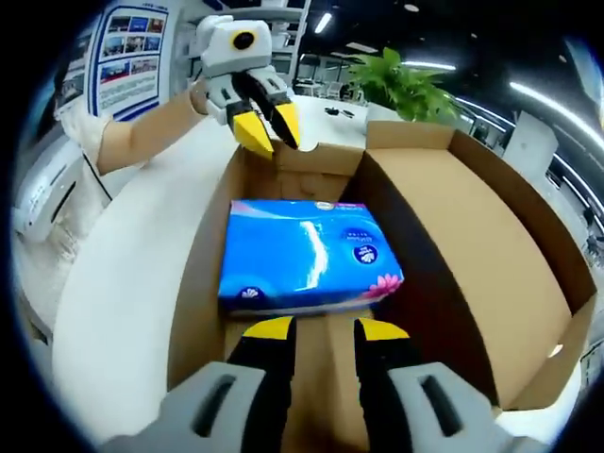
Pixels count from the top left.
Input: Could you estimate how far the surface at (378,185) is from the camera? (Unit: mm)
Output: That's 202 millimetres.
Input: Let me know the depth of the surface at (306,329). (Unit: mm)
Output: Depth: 150 millimetres.
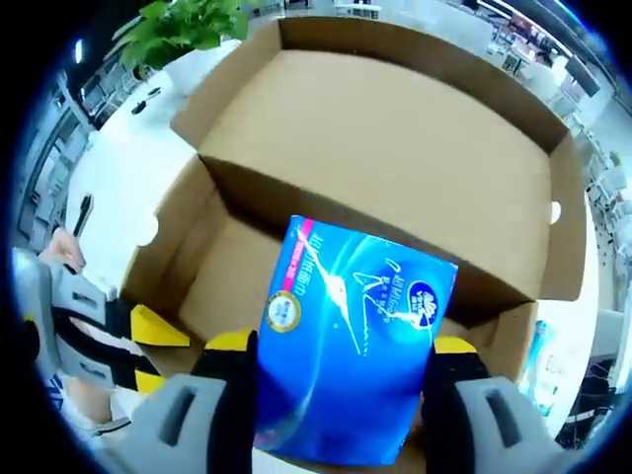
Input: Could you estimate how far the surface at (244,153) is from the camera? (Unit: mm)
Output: That's 124 millimetres.
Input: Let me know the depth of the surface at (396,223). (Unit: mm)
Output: Depth: 104 millimetres.
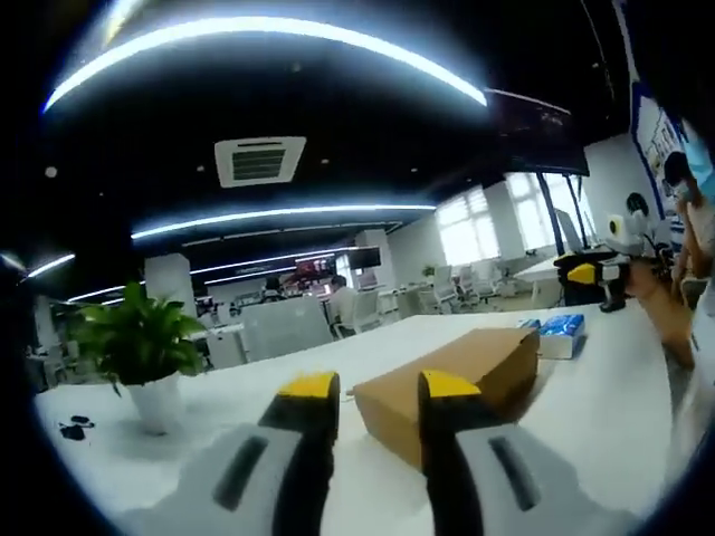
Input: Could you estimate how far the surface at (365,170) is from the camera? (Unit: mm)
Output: That's 3315 millimetres.
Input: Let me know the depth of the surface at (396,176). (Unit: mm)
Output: Depth: 3801 millimetres.
